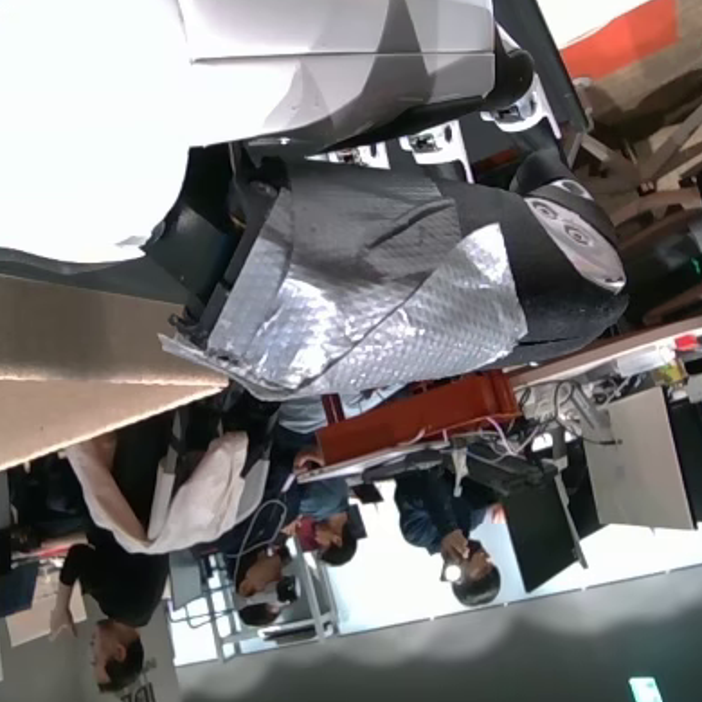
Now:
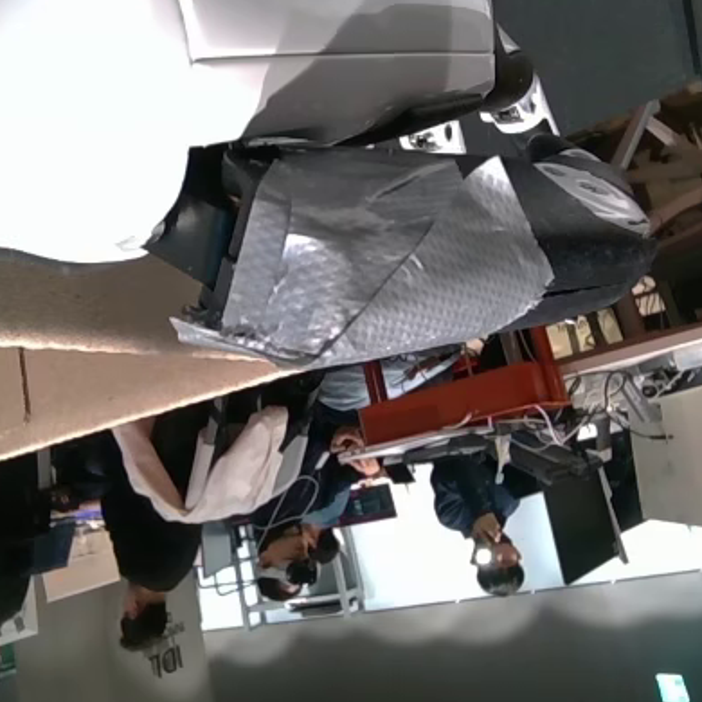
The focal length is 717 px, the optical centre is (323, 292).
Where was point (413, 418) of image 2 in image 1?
[369, 436]
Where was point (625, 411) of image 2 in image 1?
[577, 419]
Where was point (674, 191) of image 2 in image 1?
[613, 204]
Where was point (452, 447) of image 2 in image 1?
[409, 463]
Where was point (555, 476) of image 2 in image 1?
[511, 486]
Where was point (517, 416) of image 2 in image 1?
[471, 429]
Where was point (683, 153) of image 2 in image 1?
[619, 168]
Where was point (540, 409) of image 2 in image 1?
[492, 421]
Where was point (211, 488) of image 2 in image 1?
[173, 517]
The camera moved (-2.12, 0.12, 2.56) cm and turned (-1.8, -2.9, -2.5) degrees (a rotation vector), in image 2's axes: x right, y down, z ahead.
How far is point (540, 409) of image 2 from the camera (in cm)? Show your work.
Match in image 1: (492, 421)
Lens distortion: small
With the camera's turn undone = (492, 421) rotated by (1.8, 2.9, 2.5) degrees = (524, 407)
Parallax in x = 524 - 540 = -16 px
Pixels from centre = 524 - 323 = 201 px
Depth = (focal length * move right - pixels from centre * move ahead) / parallax = (717 * (-2.12) - 201 * 2.56) / (-16) = (-1520.04 - 514.56) / (-16) = -2034.6 / (-16) = 127.2 cm
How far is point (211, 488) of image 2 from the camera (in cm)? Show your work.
Match in image 1: (173, 517)
Lens distortion: small
With the camera's turn undone = (173, 517) rotated by (1.8, 2.9, 2.5) degrees = (203, 485)
Parallax in x = 203 - 211 = -8 px, too small to triangulate
Depth ≈ 153.0 cm
